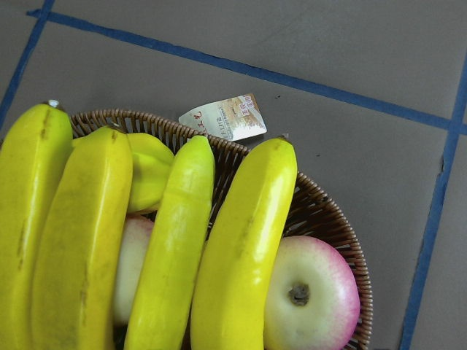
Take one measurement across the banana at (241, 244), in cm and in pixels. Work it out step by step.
Actual span ~ 4.0 cm
Opposite edges: (209, 238), (276, 251)
Apparent span = sqrt((276 - 209)**2 + (251 - 238)**2) = 68 px
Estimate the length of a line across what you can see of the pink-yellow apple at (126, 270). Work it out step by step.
Actual span ~ 6.5 cm
Opposite edges: (113, 321), (141, 215)
Apparent span = sqrt((141 - 113)**2 + (321 - 215)**2) = 110 px
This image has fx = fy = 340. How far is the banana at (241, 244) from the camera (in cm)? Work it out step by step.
Depth = focal length * actual span / apparent span = 340 * 4.0 / 68 = 20.0 cm
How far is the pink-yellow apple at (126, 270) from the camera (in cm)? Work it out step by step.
Depth = focal length * actual span / apparent span = 340 * 6.5 / 110 = 20.1 cm
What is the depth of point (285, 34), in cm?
31.6
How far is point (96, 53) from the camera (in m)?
0.319
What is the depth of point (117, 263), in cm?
19.6
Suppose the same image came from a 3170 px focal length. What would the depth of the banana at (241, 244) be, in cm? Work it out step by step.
Depth = focal length * actual span / apparent span = 3170 * 4.0 / 68 = 186.5 cm
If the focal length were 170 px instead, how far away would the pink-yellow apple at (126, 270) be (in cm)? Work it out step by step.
Depth = focal length * actual span / apparent span = 170 * 6.5 / 110 = 10.0 cm
